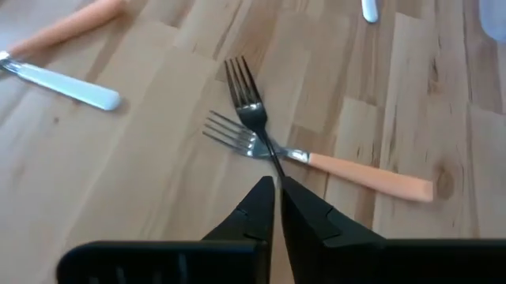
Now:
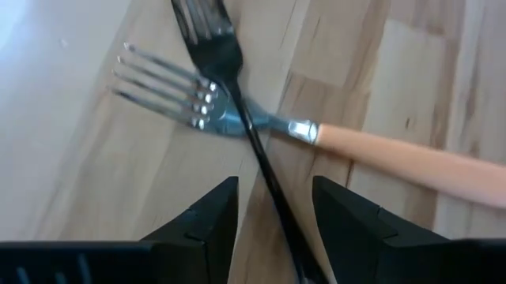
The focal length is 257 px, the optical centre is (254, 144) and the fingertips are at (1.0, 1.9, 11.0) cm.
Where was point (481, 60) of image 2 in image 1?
[397, 119]
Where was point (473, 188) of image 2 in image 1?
[393, 187]
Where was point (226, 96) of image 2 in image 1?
[259, 137]
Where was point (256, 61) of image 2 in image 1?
[274, 118]
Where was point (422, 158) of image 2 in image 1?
[365, 171]
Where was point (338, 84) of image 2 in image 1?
[319, 131]
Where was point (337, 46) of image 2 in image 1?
[318, 110]
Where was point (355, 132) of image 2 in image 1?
[329, 157]
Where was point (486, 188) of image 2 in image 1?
[400, 187]
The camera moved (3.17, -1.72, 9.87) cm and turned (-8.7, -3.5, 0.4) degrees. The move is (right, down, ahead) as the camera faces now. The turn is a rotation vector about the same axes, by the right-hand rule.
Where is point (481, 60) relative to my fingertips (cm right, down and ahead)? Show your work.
Same point in image 1: (397, 119)
Lens distortion: small
With the camera's turn undone = (397, 119) rotated by (8.7, 3.5, -0.4) degrees = (422, 76)
Parallax in x = 422 − 481 = -59 px
Pixels from centre = 422 − 254 = 168 px
Depth = (focal length × move right − pixels from centre × move ahead) ÷ parallax = (257 × 3.17 − 168 × 9.87) ÷ (-59) = (814.69 − 1658.16) ÷ (-59) = -843.47 ÷ (-59) = 14.3 cm
Right of the camera ≈ 12.8 cm
Down from the camera ≈ -4.7 cm
From the fingertips = (right, down, depth) − fingertips = (12.8, -4.7, 14.3) − (1.0, 1.9, 11.0) = (11.8, -6.6, 3.3) cm
Would closing now pinch that exact spot? no
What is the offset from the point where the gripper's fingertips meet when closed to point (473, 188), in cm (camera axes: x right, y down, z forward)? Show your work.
Same point in image 1: (393, 187)
Lens distortion: small
With the camera's turn undone = (393, 187) rotated by (8.7, 3.5, -0.4) degrees = (412, 147)
Parallax in x = 412 − 473 = -61 px
Pixels from centre = 412 − 254 = 158 px
Depth = (focal length × move right − pixels from centre × move ahead) ÷ parallax = (257 × 3.17 − 158 × 9.87) ÷ (-61) = (814.69 − 1559.46) ÷ (-61) = -744.77 ÷ (-61) = 12.2 cm
Right of the camera ≈ 10.6 cm
Down from the camera ≈ 2.1 cm
From the fingertips = (right, down, depth) − fingertips = (10.6, 2.1, 12.2) − (1.0, 1.9, 11.0) = (9.6, 0.2, 1.2) cm
Would closing now pinch that exact spot? no
